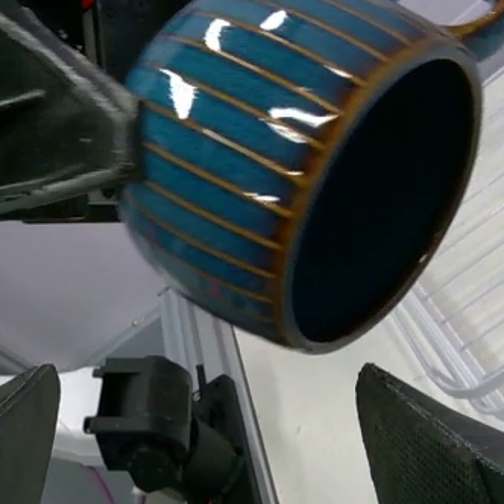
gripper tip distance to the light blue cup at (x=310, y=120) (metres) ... 0.069
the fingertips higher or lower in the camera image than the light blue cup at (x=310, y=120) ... lower
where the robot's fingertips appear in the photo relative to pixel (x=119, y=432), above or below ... above
